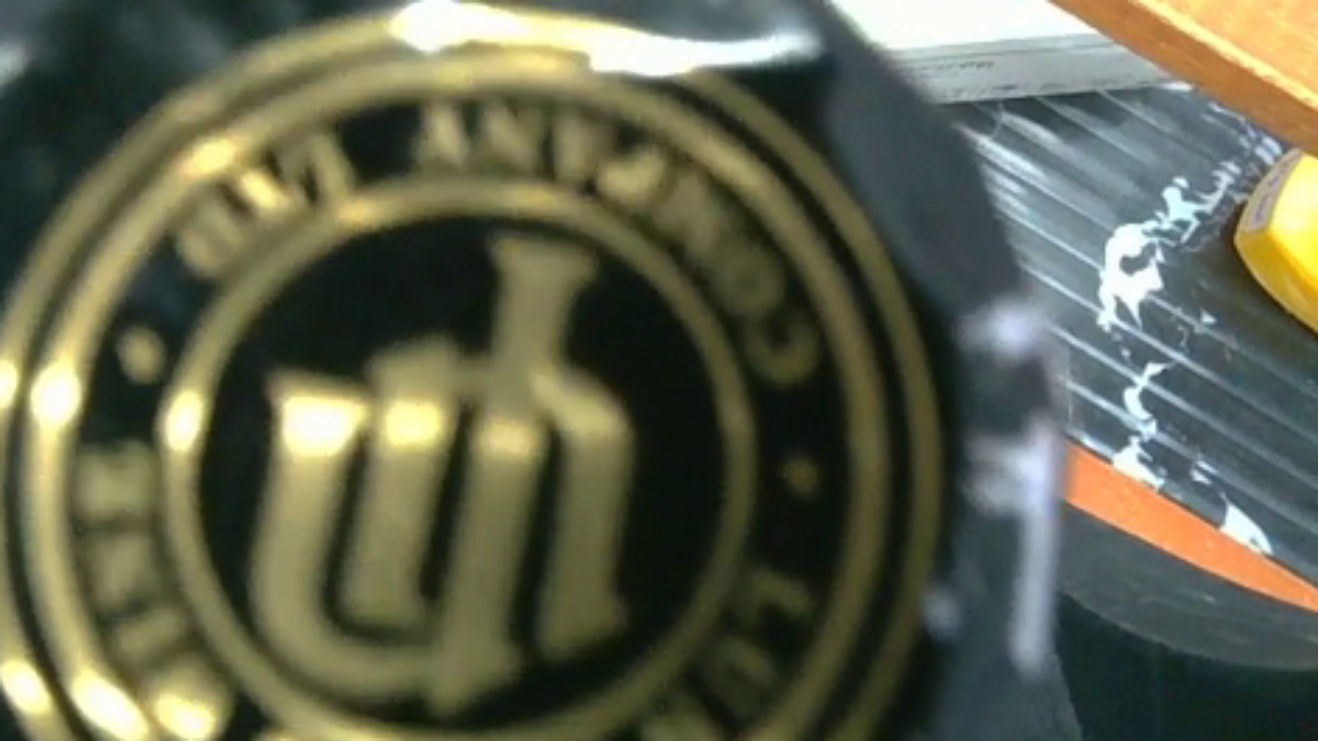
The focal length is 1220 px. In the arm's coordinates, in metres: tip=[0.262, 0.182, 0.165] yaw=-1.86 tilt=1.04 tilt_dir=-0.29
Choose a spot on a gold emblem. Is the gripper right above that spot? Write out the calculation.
Gold emblem: at (460, 426)
Where the gripper would land: (534, 407)
Gap right in the image ~ 0.000 m
Gap up in the image ~ -0.005 m
Image right, in the arm's axes = (cos(yaw), sin(yaw)) = (cos(-1.86), sin(-1.86)) = (-0.285, -0.958)
Image up, in the arm's axes = (-sin(yaw), cos(yaw)) = (0.958, -0.285)
Move = gap right * image right + gap up * image up = 0.000 * (-0.285, -0.958) + (-0.005) * (0.958, -0.285) = (-0.005, 0.001) m
New position = tip + move = (0.262, 0.182) + (-0.005, 0.001) = (0.257, 0.183) m
Length of the move = sqrt((-0.005)**2 + 0.001**2) = 0.005 m
Lined up (within 0.02 m)? 0.005 < 0.02, so yes
